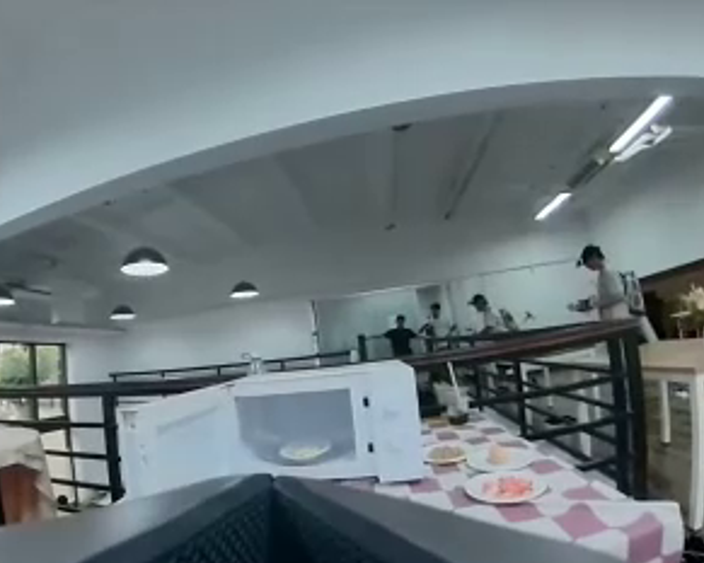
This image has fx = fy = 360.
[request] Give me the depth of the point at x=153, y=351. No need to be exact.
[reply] From the lens, the point at x=153, y=351 is about 5.0 meters away.
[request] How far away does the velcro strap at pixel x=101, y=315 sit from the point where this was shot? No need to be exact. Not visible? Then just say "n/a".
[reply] n/a
